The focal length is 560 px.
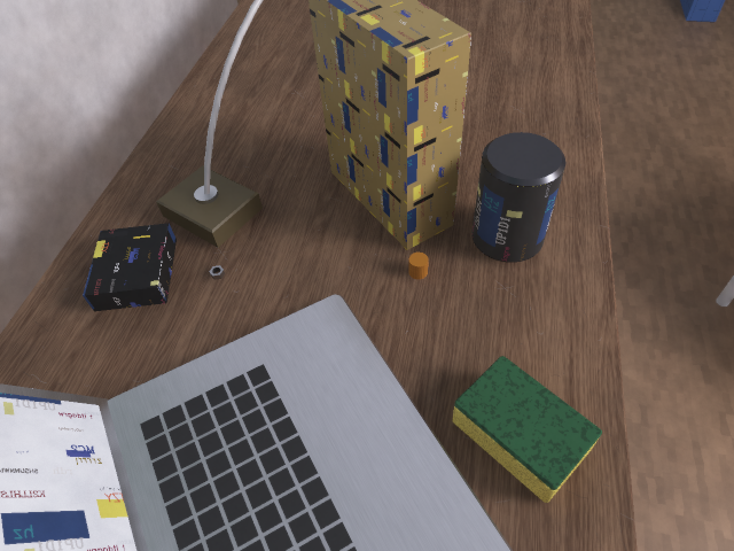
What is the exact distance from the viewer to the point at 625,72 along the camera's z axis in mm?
1994

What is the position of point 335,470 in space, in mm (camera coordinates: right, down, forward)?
(-24, 150, 431)

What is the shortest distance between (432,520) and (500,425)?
85 mm

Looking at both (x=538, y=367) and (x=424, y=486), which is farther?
(x=538, y=367)

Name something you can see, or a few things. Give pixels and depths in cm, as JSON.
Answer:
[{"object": "can", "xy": [516, 195], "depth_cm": 49.3}, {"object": "sponge", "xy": [525, 427], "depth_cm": 42.0}, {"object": "cap", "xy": [418, 265], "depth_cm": 54.5}, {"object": "box", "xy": [393, 108], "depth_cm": 46.8}]

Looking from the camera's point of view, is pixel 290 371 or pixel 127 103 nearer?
pixel 290 371

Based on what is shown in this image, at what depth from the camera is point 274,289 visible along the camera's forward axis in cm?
56.1

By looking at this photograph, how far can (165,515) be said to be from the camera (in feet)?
1.366

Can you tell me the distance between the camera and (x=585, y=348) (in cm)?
50.0

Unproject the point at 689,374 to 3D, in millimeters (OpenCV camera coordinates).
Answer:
(720, 221, 1244)

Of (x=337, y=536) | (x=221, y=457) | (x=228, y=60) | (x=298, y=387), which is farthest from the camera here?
(x=228, y=60)

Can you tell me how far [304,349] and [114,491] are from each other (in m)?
0.184

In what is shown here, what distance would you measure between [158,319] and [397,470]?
0.277 meters

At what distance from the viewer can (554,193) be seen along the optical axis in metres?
0.504

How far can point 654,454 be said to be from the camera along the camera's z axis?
3.735 ft

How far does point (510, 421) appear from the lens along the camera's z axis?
423mm

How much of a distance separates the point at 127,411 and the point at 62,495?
97 millimetres

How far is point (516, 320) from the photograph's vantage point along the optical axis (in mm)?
522
